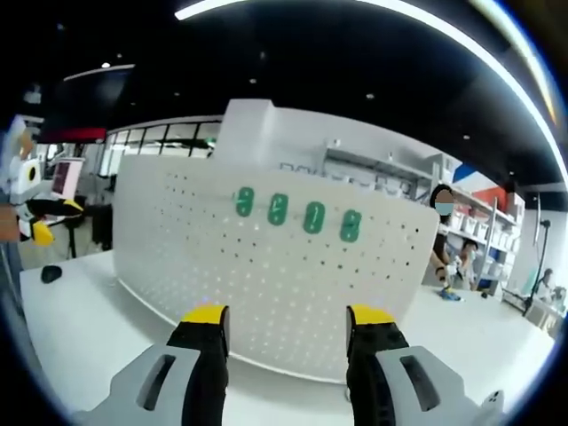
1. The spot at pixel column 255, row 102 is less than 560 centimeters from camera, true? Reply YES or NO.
YES.
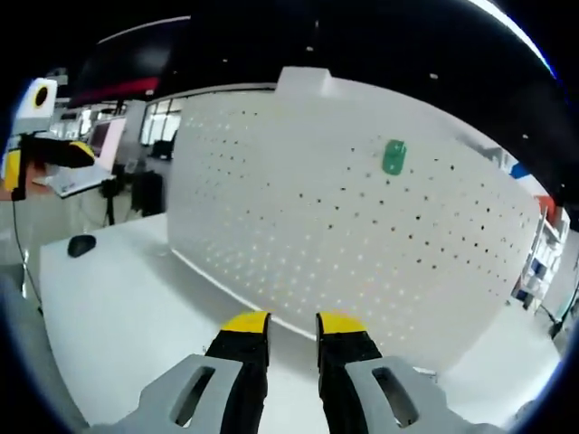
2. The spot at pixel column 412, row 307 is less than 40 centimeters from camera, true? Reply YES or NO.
YES.
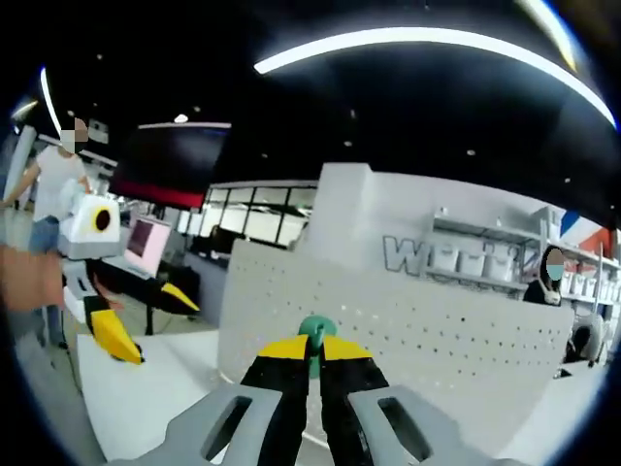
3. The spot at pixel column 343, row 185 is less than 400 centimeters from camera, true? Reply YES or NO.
YES.
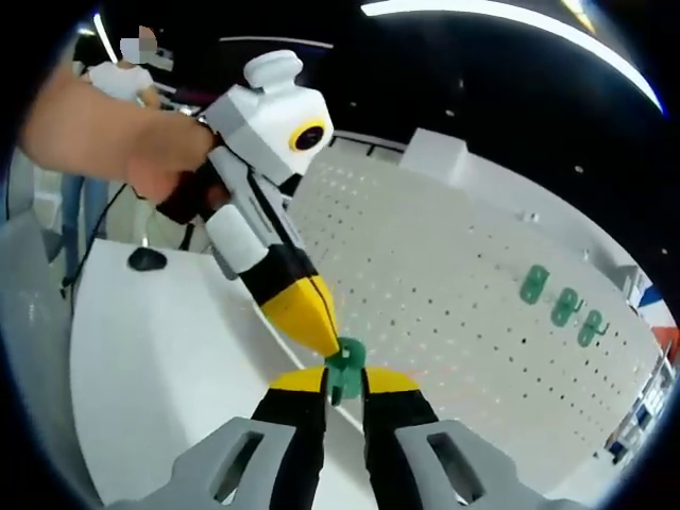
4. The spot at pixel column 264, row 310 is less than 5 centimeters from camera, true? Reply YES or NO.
NO.
